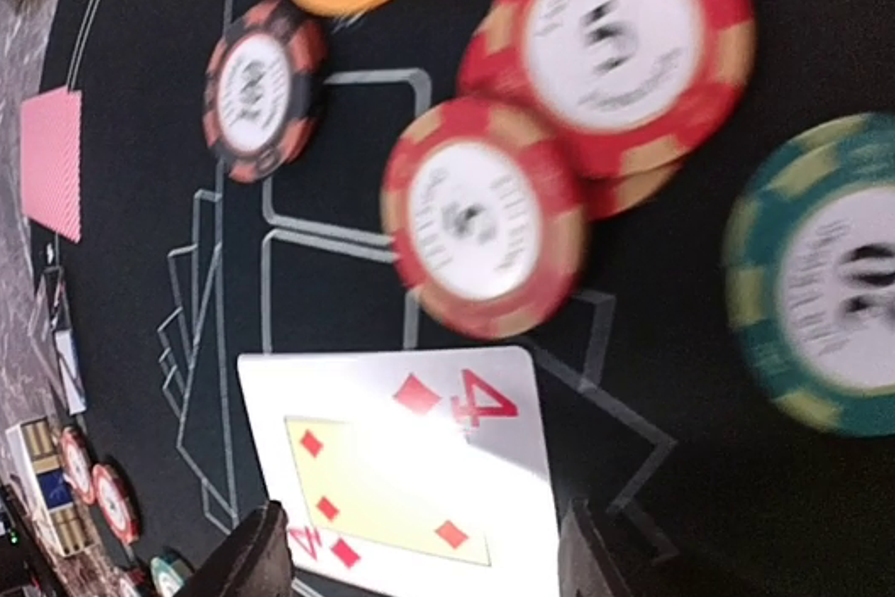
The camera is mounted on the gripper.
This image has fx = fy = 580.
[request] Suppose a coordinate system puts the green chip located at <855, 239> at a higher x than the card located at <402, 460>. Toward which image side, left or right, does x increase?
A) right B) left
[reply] A
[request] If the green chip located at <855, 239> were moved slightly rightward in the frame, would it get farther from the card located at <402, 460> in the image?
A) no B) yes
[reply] B
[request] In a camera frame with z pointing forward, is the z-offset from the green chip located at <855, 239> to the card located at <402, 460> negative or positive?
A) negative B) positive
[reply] B
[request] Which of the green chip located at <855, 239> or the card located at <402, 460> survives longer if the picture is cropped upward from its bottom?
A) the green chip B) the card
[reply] A
